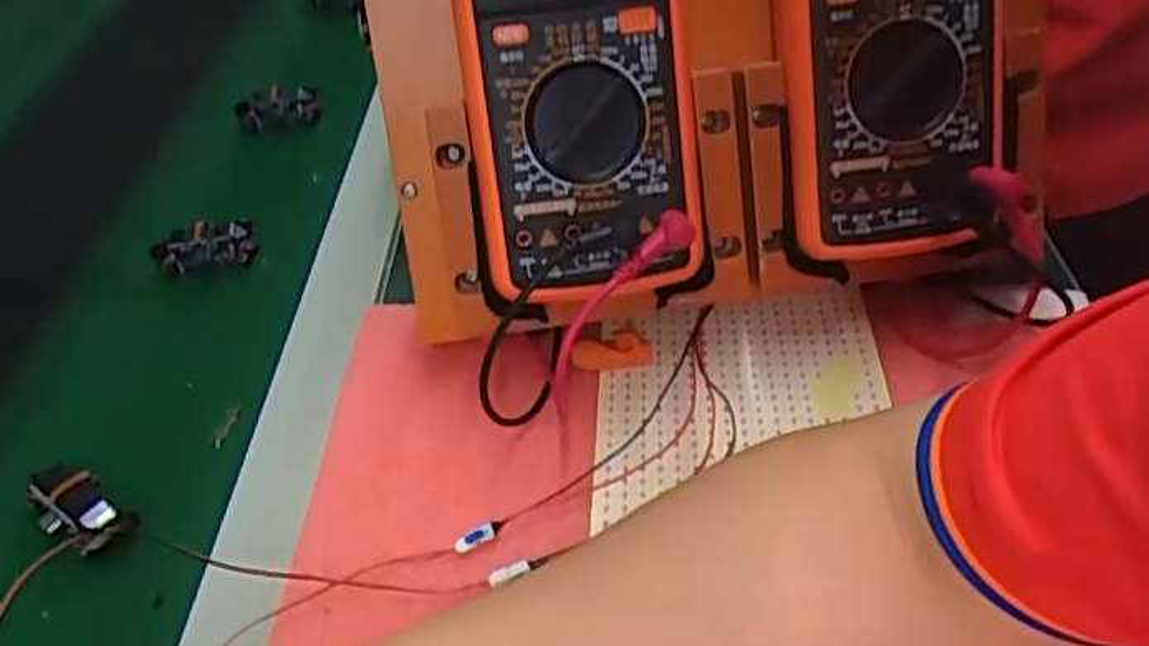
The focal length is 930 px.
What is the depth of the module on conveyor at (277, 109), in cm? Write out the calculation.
Opposite edges: (236, 115), (319, 100)
Actual span ≈ 5.9 cm
Apparent span = √((319 - 236)² + (115 - 100)²) = 84 px
Depth = focal length · actual span / apparent span = 930 · 5.9 / 84 = 65.3 cm
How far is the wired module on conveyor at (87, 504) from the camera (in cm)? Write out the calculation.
Opposite edges: (33, 472), (108, 545)
Actual span ≈ 4.4 cm
Apparent span = √((108 - 33)² + (545 - 472)²) = 105 px
Depth = focal length · actual span / apparent span = 930 · 4.4 / 105 = 39.0 cm
